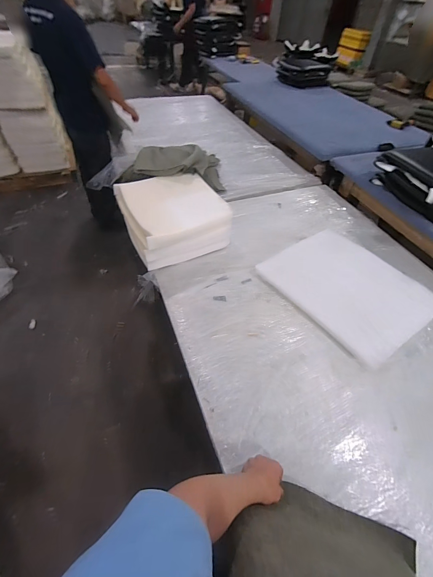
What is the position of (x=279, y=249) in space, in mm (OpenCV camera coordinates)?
(292, -184, 1233)

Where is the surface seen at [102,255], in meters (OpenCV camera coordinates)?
(-0.875, -0.250, 2.021)

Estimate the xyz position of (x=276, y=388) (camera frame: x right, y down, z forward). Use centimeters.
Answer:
(19.0, 31.6, 83.5)

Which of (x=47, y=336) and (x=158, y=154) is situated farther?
(x=47, y=336)

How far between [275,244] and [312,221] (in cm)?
28.3

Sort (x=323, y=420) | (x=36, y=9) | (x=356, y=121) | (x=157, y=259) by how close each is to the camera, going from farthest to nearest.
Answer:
(x=356, y=121) > (x=36, y=9) > (x=157, y=259) > (x=323, y=420)

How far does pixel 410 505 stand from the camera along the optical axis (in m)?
0.660

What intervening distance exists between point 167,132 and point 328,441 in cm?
221.4

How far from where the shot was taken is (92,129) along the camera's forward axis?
1.721 m

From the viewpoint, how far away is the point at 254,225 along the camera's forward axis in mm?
1353

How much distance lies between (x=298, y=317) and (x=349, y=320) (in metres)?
0.191

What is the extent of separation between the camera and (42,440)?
1.249m

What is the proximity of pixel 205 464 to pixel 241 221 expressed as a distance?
1.128 m

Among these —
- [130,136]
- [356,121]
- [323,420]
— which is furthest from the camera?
[356,121]

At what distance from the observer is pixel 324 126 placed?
2.241 m

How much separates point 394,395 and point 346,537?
0.432 m

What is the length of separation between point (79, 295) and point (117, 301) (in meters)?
0.272

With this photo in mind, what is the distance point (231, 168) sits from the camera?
1723 mm

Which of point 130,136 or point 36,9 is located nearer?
point 36,9

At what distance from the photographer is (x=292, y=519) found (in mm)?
540

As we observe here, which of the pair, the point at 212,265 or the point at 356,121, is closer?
the point at 212,265

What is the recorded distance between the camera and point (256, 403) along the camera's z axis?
810mm

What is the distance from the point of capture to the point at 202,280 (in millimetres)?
1126
